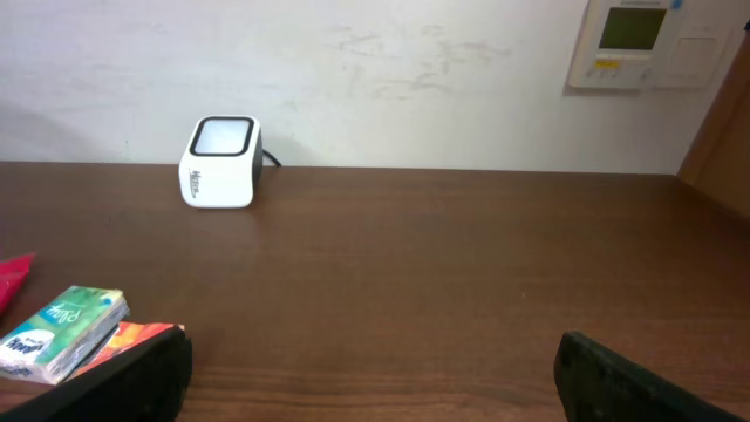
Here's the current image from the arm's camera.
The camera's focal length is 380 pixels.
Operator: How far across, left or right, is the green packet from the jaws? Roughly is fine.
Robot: About 23 cm to the left, I think.
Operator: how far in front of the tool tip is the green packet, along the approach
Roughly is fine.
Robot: Roughly 12 cm ahead of the tips.
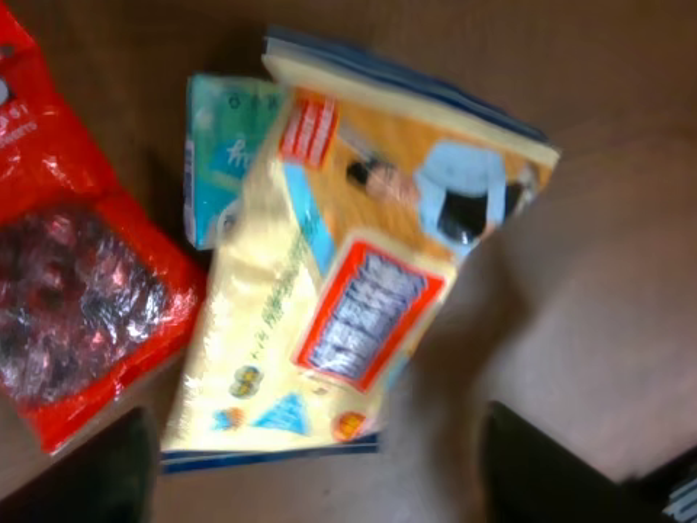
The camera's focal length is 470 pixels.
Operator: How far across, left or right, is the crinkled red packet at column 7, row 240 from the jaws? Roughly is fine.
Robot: About 12 cm to the left, I think.
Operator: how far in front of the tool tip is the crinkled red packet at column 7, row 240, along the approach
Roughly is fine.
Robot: Roughly 10 cm ahead of the tips.
